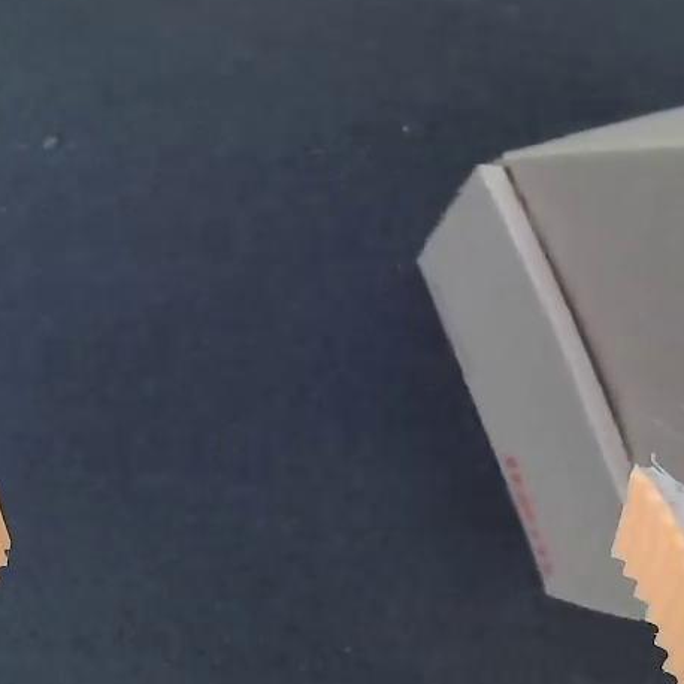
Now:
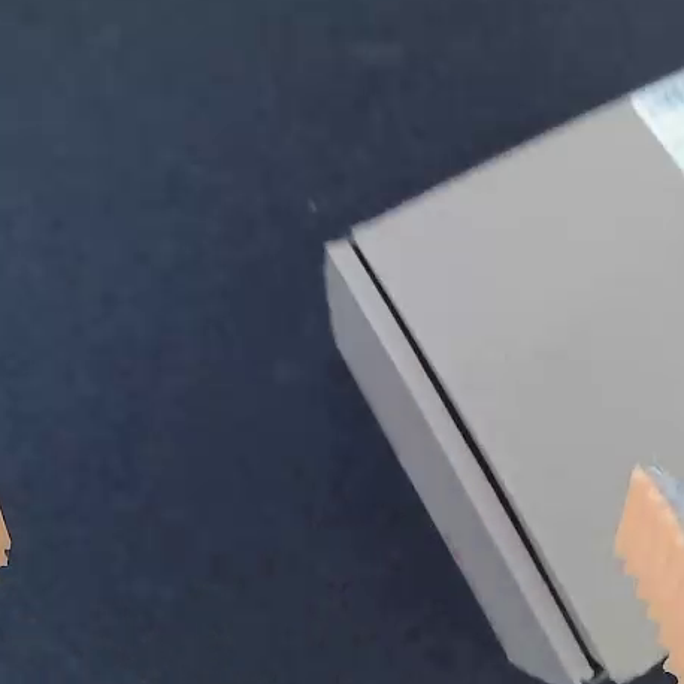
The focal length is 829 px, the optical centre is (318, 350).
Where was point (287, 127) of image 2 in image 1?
[389, 44]
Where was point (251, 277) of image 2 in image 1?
[339, 182]
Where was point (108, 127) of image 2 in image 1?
[204, 10]
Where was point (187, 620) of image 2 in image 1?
[230, 527]
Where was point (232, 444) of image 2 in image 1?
[300, 347]
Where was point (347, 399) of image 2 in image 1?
[421, 319]
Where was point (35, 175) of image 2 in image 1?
[119, 45]
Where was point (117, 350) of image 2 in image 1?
[190, 234]
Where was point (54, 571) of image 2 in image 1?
[90, 460]
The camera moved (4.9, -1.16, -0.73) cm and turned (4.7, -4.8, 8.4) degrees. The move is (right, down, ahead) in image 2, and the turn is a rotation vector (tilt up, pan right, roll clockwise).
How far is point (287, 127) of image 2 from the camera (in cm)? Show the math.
In image 1: (389, 44)
Lens distortion: too large to triangulate
Depth ≈ 31.4 cm
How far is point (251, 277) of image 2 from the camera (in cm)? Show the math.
In image 1: (339, 182)
Lens distortion: small
With the camera's turn undone = (339, 182) rotated by (-4.7, 4.8, -8.4) degrees = (388, 245)
Parallax in x = 388 - 251 = 137 px
Pixels from centre = 388 - 318 = 70 px
Depth = (focal length × move right - pixels from centre × move ahead) / parallax = (829 × 4.9 - 70 × (-0.73)) / 137 = (4062.1 - (-51.1)) / 137 = 4113.2 / 137 = 30.0 cm
